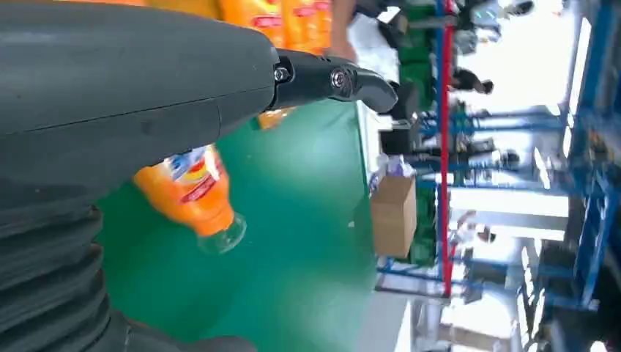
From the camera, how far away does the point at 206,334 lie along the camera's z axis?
1.397ft

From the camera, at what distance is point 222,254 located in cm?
44.9

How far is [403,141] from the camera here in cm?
107.9

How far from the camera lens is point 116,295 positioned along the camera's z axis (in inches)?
12.39

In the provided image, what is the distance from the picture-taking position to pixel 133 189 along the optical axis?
32.9 cm

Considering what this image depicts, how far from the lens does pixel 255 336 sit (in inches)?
20.47
